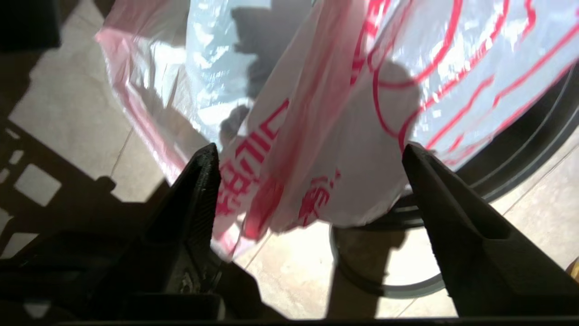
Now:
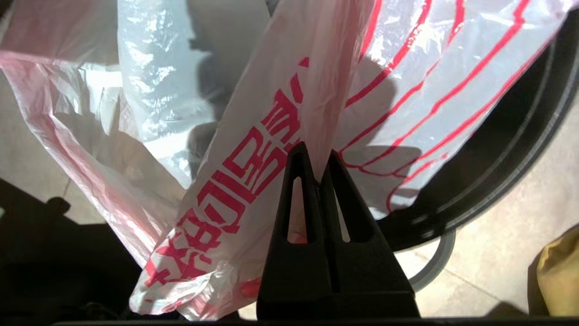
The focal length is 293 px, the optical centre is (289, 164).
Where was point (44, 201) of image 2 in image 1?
[94, 178]
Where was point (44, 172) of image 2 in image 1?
[96, 152]
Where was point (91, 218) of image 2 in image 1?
[132, 196]
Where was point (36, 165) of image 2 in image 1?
[90, 145]
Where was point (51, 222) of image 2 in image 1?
[99, 197]
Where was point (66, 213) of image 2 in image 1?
[112, 191]
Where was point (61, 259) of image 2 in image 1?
[104, 232]
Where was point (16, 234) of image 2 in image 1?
[69, 206]
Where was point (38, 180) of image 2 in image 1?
[91, 159]
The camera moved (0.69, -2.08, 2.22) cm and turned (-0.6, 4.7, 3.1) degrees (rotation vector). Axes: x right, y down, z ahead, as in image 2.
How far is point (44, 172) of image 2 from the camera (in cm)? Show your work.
Match in image 1: (96, 152)
Lens distortion: small
Without the rotation = (96, 152) rotated by (0.6, -4.7, -3.1) degrees = (59, 160)
Disparity in x = 59 − 44 = 15 px
Pixels from centre = 59 − 289 = -230 px
Depth = (focal length × move right − pixels from centre × move ahead) ÷ disparity = (293 × 0.69 − (-230) × 2.22) ÷ 15 = (202.17 − (-510.6)) ÷ 15 = 712.77 ÷ 15 = 47.5 cm
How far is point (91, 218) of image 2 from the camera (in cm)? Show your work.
Match in image 1: (132, 196)
Lens distortion: small
Without the rotation = (132, 196) rotated by (0.6, -4.7, -3.1) degrees = (102, 204)
Disparity in y = 204 − 218 = -14 px
Pixels from centre = 204 − 164 = 40 px
Depth = (focal length × move down − pixels from centre × move ahead) ÷ disparity = (293 × (-2.08) − 40 × 2.22) ÷ (-14) = (-609.44 − 88.8) ÷ (-14) = -698.24 ÷ (-14) = 49.9 cm
